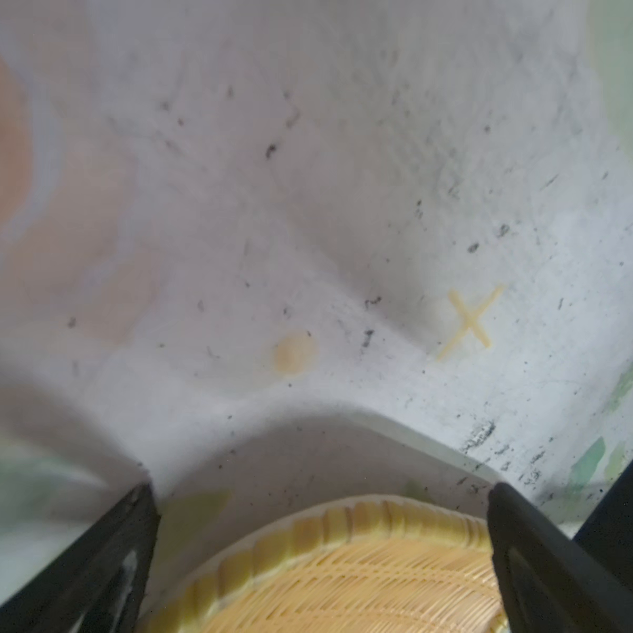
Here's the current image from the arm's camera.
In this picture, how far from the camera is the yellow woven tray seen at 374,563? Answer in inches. 4.9 inches.
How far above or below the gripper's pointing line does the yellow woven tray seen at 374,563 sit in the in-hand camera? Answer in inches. Down by 1.8 inches.
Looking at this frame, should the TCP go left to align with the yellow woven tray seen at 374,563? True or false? False.
